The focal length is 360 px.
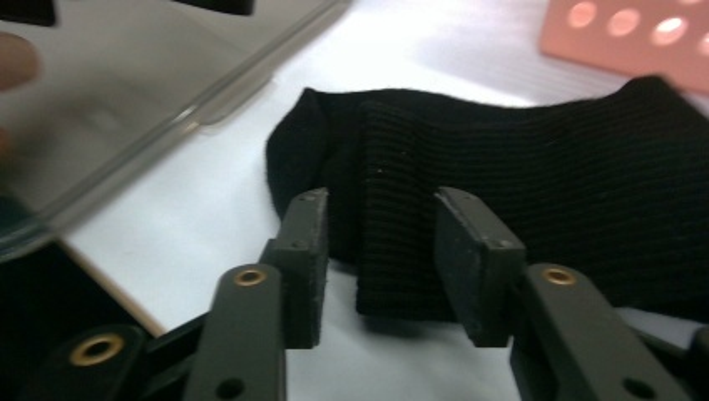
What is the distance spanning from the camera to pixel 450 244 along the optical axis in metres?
0.083

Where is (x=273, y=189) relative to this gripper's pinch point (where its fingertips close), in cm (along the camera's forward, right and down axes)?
(0.8, -3.5, -1.0)

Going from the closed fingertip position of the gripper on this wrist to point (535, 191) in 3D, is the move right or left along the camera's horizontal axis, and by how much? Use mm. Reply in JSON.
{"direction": "right", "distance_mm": 44}

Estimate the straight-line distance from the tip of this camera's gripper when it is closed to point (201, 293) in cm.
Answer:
6.1

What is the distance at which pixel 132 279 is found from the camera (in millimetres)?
119

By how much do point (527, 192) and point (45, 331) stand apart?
0.149 metres

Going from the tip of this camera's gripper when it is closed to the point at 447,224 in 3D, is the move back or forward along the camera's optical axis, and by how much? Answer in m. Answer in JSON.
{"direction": "back", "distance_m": 0.026}

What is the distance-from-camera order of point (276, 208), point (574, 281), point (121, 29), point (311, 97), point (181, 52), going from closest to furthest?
point (574, 281), point (276, 208), point (311, 97), point (181, 52), point (121, 29)

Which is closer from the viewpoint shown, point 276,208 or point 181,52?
point 276,208

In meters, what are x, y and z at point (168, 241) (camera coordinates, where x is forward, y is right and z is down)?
(0.126, -0.065, 0.014)

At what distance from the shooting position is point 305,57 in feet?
0.608

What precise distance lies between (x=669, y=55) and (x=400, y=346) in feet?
0.489

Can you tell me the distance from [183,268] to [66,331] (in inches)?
1.42

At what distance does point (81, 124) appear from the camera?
16.7 cm

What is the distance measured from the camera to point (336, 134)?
0.438 ft

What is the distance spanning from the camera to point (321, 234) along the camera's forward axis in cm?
8.1

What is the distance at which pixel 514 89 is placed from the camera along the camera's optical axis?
15.6 centimetres

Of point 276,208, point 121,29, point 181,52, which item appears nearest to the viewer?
point 276,208

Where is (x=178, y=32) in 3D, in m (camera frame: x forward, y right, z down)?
(0.210, -0.102, -0.098)

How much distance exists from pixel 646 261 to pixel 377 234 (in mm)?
65

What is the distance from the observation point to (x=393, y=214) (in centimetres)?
9.8

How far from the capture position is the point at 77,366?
4.9 cm

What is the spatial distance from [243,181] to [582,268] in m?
0.114

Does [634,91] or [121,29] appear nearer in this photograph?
[634,91]

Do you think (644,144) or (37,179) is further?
(37,179)

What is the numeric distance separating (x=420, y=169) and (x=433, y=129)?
0.073ft

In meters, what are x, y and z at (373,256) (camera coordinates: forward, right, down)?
(0.091, 0.005, 0.014)
